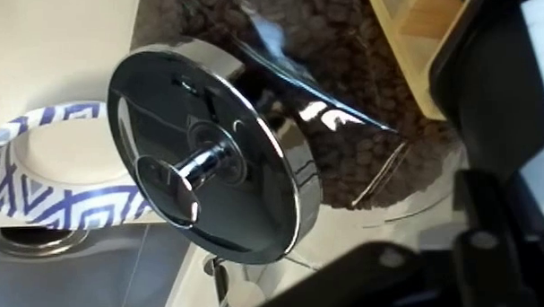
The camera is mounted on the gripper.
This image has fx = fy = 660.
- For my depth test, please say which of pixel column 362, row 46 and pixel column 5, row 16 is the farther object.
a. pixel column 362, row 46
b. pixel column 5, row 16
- b. pixel column 5, row 16
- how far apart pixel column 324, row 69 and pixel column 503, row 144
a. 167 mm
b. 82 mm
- a. 167 mm
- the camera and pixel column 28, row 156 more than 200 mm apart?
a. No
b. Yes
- b. Yes
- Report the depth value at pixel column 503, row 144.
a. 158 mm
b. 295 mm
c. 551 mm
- a. 158 mm
